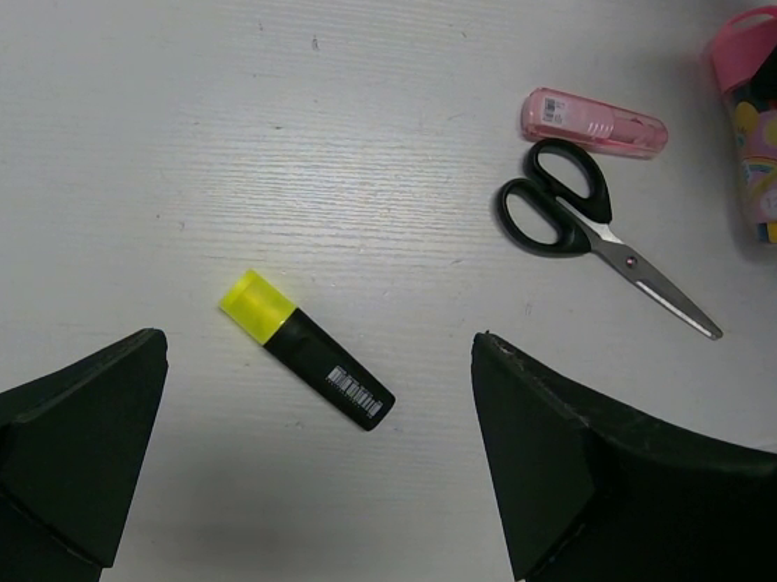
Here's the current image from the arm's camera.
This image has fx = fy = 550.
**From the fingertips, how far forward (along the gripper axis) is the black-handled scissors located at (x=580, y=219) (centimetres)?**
14.3

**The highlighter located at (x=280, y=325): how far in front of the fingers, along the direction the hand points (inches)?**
3.1

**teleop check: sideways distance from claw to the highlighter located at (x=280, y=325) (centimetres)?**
left by 2.4

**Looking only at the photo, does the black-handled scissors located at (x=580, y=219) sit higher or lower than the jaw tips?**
higher

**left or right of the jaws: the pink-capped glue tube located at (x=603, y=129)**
right

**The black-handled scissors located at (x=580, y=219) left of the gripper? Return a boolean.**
false

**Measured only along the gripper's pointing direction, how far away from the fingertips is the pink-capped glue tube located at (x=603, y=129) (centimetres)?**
18.0

